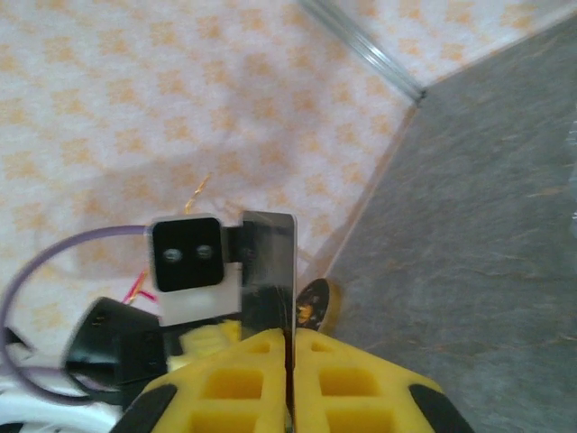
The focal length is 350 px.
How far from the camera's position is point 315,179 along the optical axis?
0.800 metres

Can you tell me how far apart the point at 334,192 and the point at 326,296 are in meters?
0.275

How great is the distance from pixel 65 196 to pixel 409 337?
62.8cm

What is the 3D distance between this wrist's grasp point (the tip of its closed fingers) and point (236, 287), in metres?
0.120

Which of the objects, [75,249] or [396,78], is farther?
[396,78]

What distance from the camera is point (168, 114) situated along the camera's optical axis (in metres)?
0.696

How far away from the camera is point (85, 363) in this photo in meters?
0.235

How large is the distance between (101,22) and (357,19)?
1.712ft

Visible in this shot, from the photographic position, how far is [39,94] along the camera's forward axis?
0.626 m

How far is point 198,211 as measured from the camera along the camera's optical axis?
723 mm

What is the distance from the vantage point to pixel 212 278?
20.4 cm

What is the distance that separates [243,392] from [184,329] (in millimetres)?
130

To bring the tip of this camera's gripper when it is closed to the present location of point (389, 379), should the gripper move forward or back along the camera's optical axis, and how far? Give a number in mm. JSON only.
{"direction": "back", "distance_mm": 28}

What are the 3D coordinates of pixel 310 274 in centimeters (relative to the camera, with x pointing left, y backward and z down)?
(-4.1, -79.2, 13.7)

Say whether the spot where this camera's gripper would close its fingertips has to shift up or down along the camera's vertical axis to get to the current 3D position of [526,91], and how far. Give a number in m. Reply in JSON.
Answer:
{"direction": "up", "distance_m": 0.211}

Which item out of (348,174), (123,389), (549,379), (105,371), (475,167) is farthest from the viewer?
(348,174)

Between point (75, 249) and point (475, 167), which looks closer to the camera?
point (475, 167)

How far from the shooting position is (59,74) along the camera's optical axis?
63.4 centimetres

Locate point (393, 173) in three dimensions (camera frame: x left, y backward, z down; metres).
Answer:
(-0.205, -0.711, -0.080)

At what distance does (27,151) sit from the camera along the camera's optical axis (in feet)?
2.043

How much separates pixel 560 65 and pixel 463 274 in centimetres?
32.1

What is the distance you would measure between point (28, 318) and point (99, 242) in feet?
0.575

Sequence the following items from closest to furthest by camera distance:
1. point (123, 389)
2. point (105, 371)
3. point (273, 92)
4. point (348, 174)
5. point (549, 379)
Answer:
point (123, 389), point (105, 371), point (549, 379), point (273, 92), point (348, 174)

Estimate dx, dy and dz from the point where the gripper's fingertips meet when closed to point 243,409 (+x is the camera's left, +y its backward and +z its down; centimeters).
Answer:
(0.8, 3.5, -0.3)

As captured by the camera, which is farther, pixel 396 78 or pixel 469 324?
pixel 396 78

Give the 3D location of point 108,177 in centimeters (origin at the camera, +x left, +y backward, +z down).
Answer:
(34.8, -66.5, -6.9)

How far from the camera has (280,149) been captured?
0.773 meters
